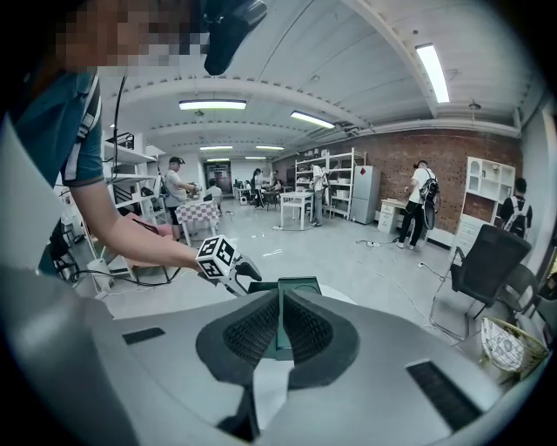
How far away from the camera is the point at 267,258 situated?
6.846 feet

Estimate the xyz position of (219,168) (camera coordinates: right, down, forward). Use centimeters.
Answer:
(-313.8, -276.1, 598.9)

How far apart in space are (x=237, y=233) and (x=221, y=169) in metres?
4.59

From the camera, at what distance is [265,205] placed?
605.7cm

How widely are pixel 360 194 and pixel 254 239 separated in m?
3.21

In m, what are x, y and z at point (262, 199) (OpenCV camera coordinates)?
(-0.823, -1.023, 5.485)

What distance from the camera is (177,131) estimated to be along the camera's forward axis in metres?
3.00

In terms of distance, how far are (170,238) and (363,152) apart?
5541mm

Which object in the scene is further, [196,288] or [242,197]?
[242,197]

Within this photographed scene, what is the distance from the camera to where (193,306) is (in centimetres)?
114.2

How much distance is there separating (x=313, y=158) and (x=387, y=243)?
4.23 metres

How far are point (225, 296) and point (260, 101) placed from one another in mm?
4054

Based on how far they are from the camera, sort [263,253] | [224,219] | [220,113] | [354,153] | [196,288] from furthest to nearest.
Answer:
[224,219], [354,153], [220,113], [263,253], [196,288]

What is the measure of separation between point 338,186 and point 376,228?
2.01 meters

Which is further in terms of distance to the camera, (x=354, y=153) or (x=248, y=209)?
(x=248, y=209)

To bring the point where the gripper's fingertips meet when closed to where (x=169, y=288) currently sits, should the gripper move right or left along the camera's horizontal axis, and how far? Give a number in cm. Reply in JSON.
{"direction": "left", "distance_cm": 149.4}

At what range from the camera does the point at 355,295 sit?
1.24 metres

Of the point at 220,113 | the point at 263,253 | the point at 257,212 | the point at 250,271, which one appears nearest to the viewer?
the point at 250,271

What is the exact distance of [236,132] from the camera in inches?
170.02

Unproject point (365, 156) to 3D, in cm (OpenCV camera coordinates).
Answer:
(274.2, -217.2, 356.0)

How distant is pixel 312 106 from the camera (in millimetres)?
2415

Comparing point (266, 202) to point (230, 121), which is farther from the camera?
point (266, 202)

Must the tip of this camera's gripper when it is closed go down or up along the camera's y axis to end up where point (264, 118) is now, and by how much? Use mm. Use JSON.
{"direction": "up", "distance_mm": 3365}

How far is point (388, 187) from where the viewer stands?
3.19 metres

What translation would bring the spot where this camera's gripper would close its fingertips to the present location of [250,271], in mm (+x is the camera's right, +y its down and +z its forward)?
(-91, 98, 281)

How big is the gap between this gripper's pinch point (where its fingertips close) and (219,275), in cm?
24.0

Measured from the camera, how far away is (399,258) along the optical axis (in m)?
1.80
